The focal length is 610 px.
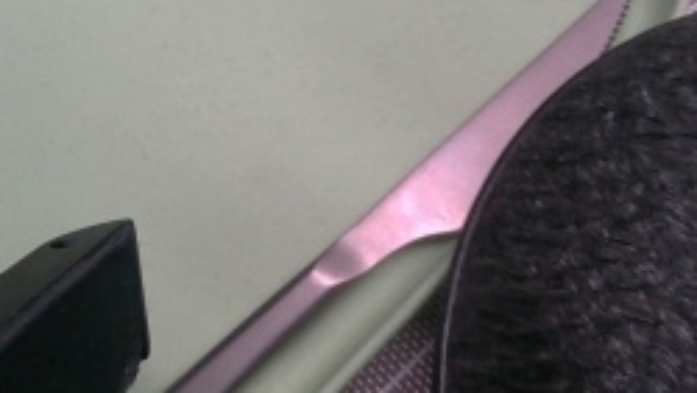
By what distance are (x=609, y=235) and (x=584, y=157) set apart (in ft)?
0.063

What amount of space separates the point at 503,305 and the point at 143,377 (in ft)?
0.282

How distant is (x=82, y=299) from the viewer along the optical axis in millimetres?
77

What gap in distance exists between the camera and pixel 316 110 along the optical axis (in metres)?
0.174

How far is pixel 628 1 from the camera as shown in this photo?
177 millimetres

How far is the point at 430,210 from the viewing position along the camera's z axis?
153 millimetres

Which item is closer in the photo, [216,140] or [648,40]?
[648,40]

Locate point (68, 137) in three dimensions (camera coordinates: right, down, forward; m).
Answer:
(-0.079, -0.017, 0.176)

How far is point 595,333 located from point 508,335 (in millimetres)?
20

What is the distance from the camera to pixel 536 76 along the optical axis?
168 mm

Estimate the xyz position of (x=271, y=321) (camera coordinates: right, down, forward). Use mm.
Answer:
(-18, 30, 147)

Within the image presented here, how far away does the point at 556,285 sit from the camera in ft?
0.430

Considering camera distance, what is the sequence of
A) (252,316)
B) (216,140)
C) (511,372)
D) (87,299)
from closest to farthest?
1. (87,299)
2. (511,372)
3. (252,316)
4. (216,140)

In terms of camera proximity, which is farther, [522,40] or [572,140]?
[522,40]

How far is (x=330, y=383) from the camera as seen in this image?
0.133 meters

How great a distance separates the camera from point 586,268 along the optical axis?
133mm
